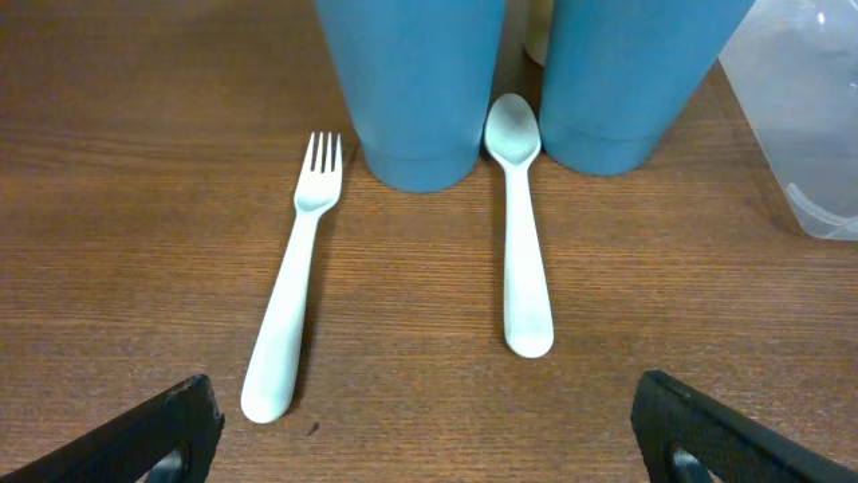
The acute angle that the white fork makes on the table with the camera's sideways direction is 86°.
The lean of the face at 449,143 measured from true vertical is 2°.
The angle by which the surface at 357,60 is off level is 87°.
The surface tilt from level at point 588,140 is 88°.
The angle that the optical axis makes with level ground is 58°.
